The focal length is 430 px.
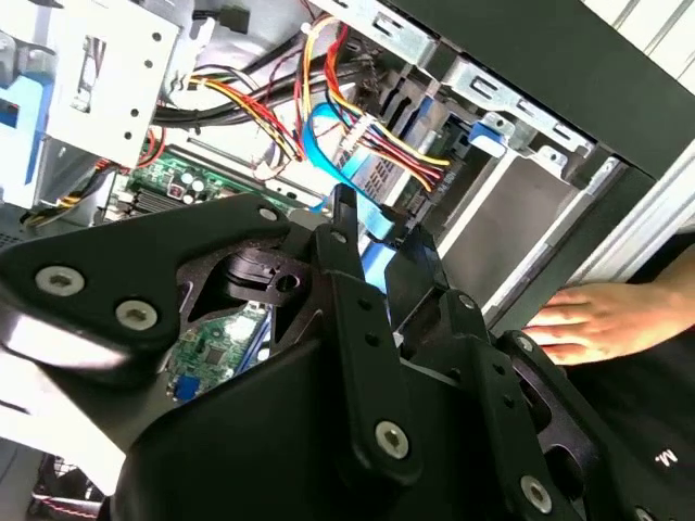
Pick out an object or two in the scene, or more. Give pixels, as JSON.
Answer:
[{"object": "flat blue data cable", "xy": [376, 263]}]

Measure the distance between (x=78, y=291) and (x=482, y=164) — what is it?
0.189 m

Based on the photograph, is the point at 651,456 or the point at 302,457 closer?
the point at 302,457

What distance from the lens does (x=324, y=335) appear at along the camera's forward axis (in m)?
0.090

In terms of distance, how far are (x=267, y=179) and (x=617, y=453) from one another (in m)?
0.303

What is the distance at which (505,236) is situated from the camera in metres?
0.282

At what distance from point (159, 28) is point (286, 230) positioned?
100 millimetres

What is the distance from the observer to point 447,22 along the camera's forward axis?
0.157 meters

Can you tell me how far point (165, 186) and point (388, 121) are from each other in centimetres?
18.2

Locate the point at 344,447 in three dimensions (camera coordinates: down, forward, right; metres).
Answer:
(0.028, 0.064, 0.000)

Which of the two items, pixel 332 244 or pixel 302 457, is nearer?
pixel 302 457

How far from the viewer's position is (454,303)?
126mm

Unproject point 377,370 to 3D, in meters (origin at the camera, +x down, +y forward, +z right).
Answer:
(0.020, 0.077, 0.006)

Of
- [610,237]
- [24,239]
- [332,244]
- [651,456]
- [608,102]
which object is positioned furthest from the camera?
[651,456]

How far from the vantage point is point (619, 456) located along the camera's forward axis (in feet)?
0.298

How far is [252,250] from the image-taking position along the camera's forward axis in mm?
105

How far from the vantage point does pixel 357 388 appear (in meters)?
0.071

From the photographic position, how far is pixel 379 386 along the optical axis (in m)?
0.073
